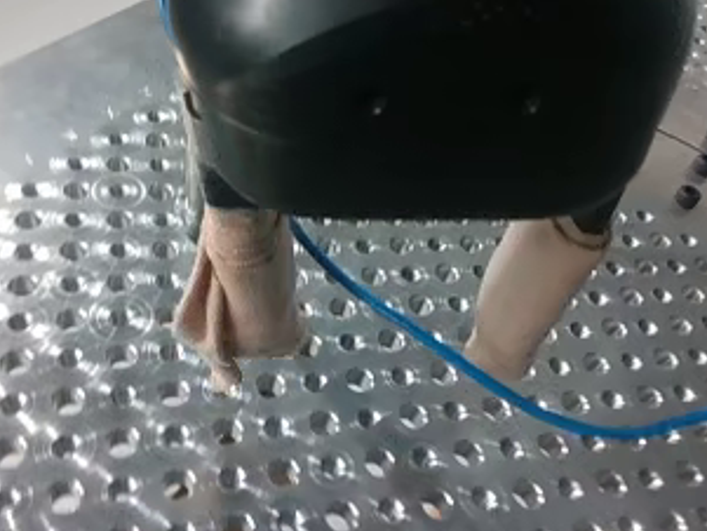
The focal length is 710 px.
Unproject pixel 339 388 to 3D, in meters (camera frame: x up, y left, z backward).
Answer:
(-0.038, 0.004, -0.220)

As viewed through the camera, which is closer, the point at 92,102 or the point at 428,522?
the point at 428,522

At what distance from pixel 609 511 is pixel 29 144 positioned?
0.232m

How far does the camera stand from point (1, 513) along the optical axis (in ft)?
0.582

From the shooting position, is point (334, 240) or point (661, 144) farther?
point (661, 144)

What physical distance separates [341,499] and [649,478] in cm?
9.7

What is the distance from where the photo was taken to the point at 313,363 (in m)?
0.224

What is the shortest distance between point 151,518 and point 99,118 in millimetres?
161

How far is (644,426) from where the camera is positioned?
23.1 centimetres

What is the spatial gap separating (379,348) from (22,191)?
134 mm

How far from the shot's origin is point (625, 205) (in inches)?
12.11

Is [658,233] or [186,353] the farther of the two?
[658,233]

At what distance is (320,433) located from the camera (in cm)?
21.1

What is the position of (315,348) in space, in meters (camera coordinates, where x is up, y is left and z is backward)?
(-0.027, 0.012, -0.230)

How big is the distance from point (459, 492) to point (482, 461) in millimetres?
14

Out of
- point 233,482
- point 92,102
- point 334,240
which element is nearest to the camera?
point 233,482

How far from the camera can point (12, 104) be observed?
0.274 m

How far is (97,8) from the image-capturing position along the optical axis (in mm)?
328

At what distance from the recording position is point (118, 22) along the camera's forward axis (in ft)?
1.058

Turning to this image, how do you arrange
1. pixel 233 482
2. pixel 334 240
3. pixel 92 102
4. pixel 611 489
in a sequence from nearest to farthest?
1. pixel 233 482
2. pixel 611 489
3. pixel 334 240
4. pixel 92 102

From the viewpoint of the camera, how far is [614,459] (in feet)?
0.731

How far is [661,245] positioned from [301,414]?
0.176 metres

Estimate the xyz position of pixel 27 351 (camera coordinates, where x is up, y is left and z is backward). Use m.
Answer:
(-0.025, 0.095, -0.207)
